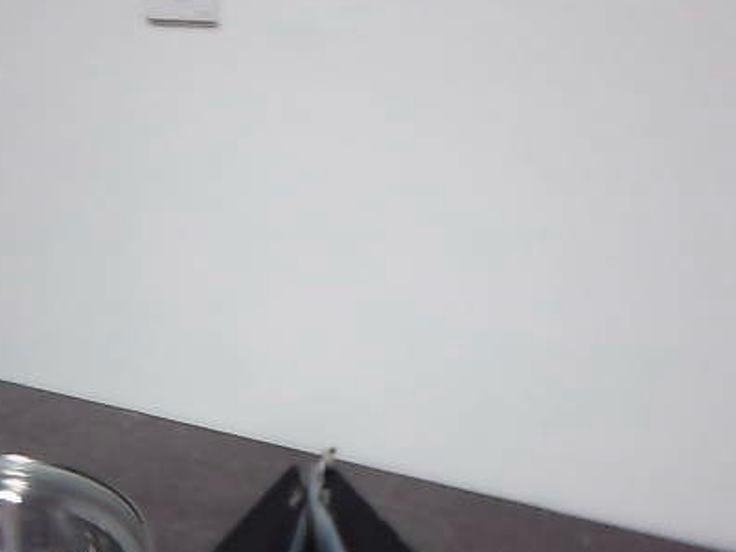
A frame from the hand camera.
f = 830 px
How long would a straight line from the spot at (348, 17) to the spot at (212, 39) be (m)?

0.149 m.

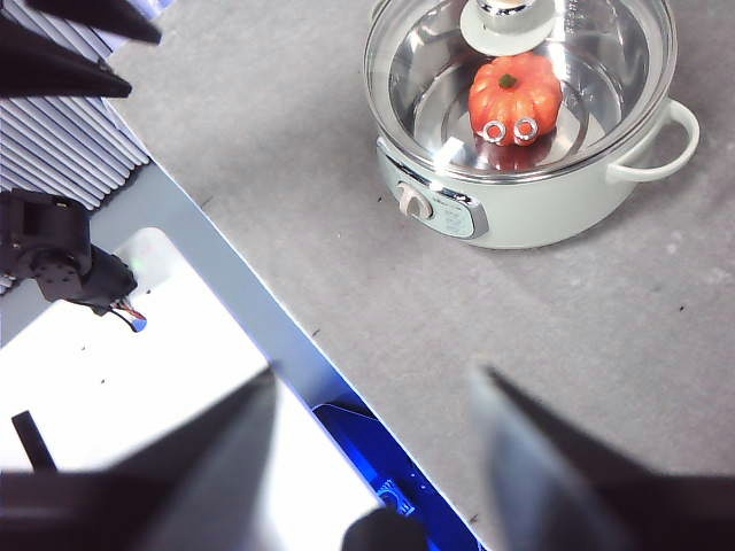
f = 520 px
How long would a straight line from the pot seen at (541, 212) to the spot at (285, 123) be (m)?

0.349 m.

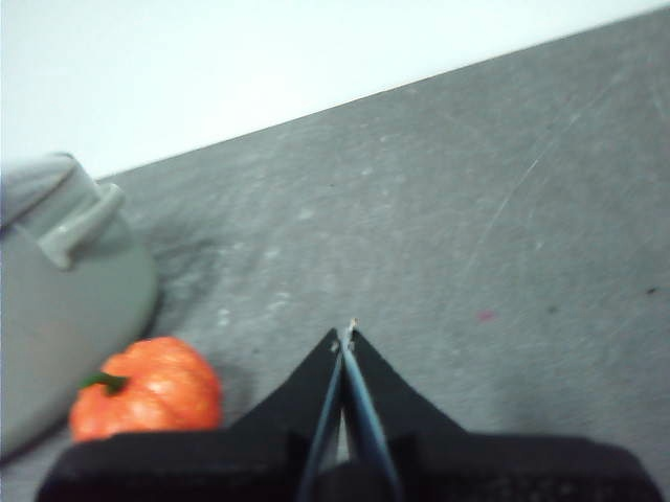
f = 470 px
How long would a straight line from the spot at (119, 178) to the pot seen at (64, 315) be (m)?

0.594 m.

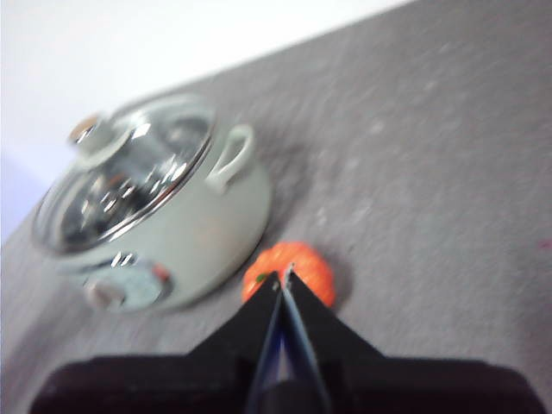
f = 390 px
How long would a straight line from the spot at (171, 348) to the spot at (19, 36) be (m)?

0.926 m.

